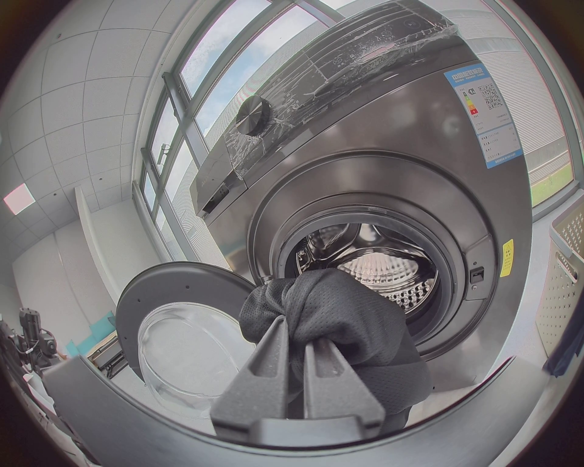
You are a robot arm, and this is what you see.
The point at [434, 245] and the point at [240, 260]: how much farther off is the second one in centimeters? Tell me briefly. It's 21 centimeters deeper.
depth check: the point at [324, 161] beyond the point at [288, 320]? Yes.
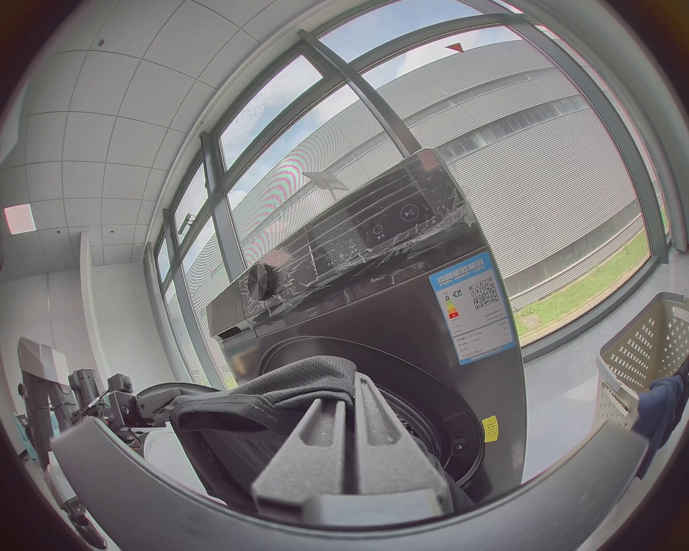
depth check: the point at [432, 316] beyond the point at [293, 171]? No.
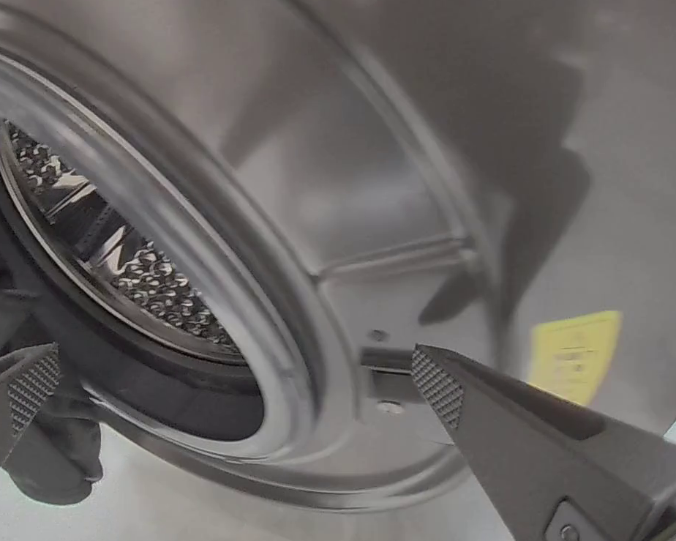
depth check: the point at [445, 325] beyond the point at [377, 178]? Yes.
